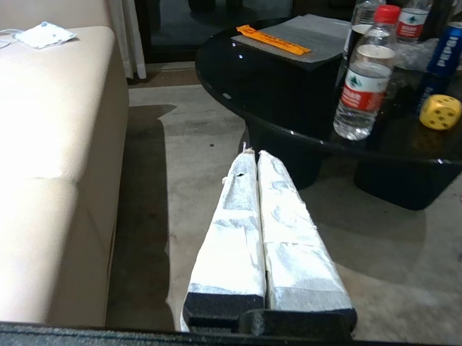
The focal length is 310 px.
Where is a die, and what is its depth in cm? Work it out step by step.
Location: (442, 107)
Endpoints: (432, 128), (448, 96)
Apparent size = √((448 - 432)² + (128 - 96)²) = 36 px
Physical size ≈ 6.4 cm
Distance = focal length · physical size / apparent size = 310 · 6.4 / 36 = 55.1 cm
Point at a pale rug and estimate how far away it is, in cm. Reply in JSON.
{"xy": [436, 263], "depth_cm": 85.8}
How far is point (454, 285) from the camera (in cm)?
80.8
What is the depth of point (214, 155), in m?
1.248
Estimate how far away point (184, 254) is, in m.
0.895
